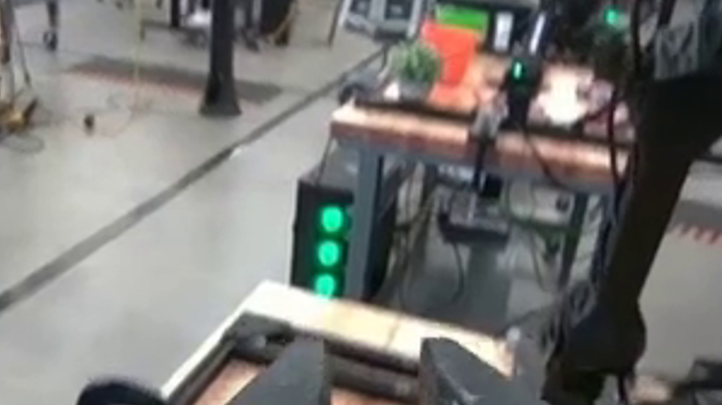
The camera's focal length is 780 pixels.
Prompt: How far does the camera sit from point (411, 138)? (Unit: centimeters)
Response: Point (411, 138) sits about 184.0 centimeters away.

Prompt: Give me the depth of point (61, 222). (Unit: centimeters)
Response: 318.9 centimeters, roughly.

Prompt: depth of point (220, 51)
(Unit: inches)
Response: 188.3 inches or so.

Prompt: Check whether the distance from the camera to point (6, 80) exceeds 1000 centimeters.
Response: No

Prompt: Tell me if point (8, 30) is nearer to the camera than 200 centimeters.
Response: No

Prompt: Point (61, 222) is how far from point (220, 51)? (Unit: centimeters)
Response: 192.4 centimeters or so.

